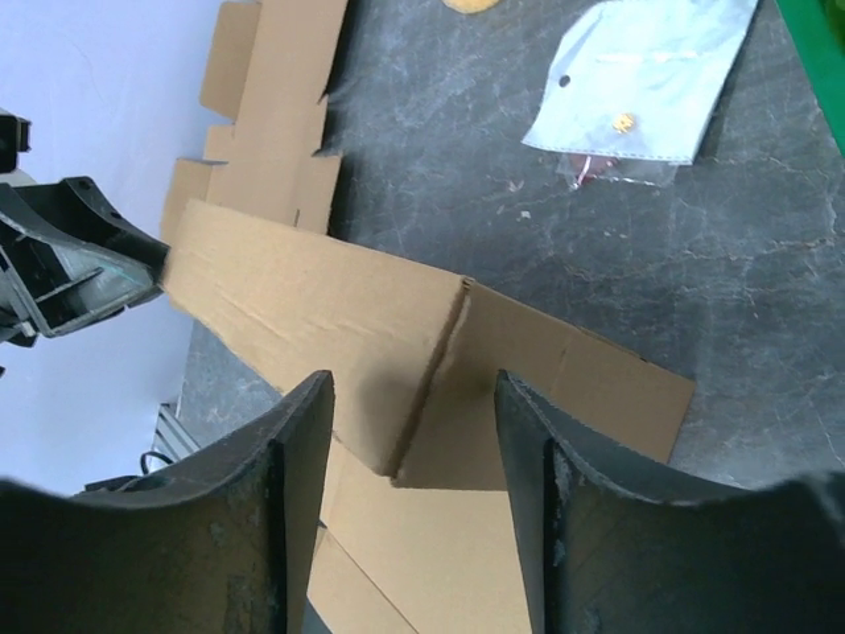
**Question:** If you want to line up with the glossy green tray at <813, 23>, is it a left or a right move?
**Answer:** Right!

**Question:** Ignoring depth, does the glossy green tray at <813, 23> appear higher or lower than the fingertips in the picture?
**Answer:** The glossy green tray at <813, 23> is higher in the picture.

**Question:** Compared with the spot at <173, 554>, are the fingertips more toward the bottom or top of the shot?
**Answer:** The fingertips are closer to the top edge than the spot at <173, 554>.

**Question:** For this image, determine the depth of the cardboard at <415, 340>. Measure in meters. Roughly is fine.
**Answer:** About 0.15 m.

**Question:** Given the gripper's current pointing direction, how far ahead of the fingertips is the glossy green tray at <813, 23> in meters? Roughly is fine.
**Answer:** Something like 0.12 m.

